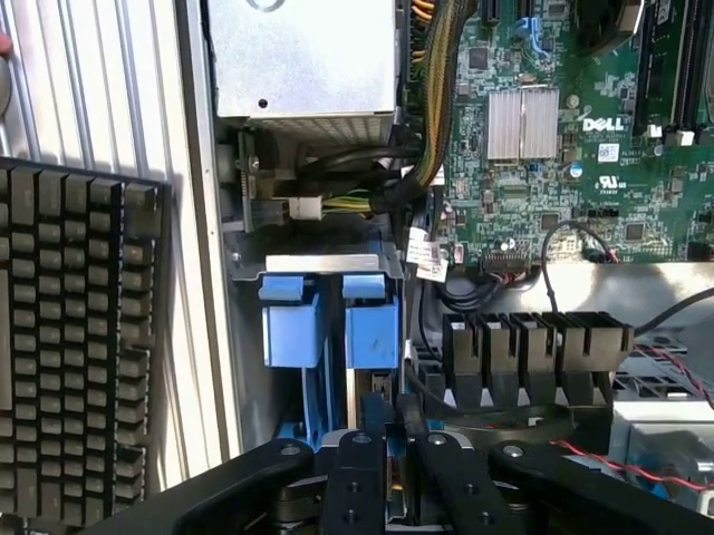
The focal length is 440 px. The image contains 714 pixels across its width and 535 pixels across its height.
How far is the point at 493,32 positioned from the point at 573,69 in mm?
57

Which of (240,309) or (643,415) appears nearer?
(240,309)

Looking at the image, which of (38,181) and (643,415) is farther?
(38,181)

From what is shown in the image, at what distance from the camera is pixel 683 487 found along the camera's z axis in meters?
0.20

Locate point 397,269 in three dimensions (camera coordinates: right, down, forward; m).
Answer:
(0.018, -0.001, 0.188)

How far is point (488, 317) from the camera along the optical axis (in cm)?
26.8

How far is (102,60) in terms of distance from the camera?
314 millimetres

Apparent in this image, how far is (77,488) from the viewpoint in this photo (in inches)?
13.84

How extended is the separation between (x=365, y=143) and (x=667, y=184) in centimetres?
21.4

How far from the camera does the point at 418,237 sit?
25.1 cm

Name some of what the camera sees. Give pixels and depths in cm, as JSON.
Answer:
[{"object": "disk", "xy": [374, 330], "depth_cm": 17.8}, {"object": "keyboard", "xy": [74, 344], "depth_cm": 32.7}]

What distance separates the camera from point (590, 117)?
0.29 m

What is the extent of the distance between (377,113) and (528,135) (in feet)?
0.55

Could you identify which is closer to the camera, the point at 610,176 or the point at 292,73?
the point at 292,73

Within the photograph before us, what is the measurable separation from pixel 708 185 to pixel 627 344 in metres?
0.14

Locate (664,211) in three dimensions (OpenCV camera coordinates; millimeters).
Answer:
(210, -42, 297)

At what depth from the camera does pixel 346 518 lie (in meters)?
0.07

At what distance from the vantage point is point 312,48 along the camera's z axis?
14.8 centimetres
